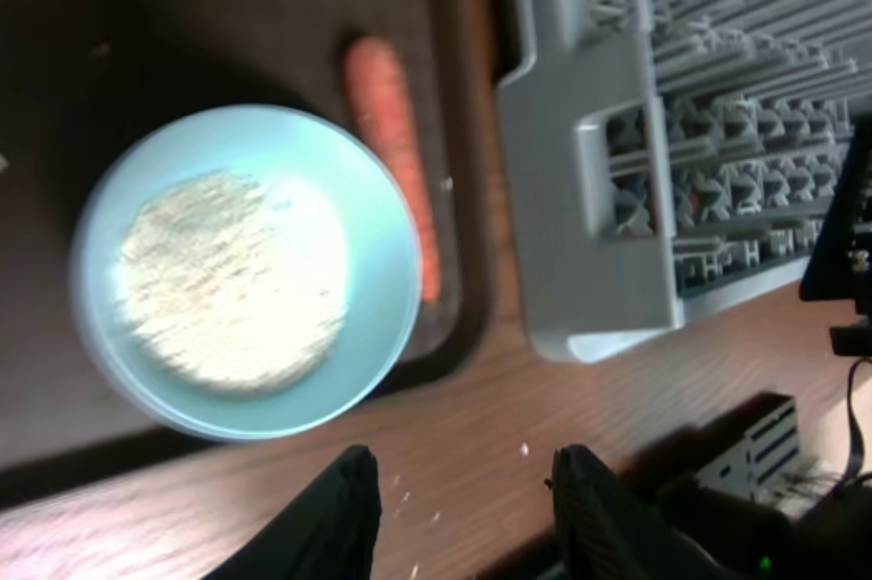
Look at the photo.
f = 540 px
Query: aim check on the bowl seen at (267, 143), tolerance 34 mm
Yes or no?
Result: no
Query: Given the gripper's current pointing direction, how far ahead of the fingertips is the bowl? Report lengths in millimetres.
Result: 143 mm
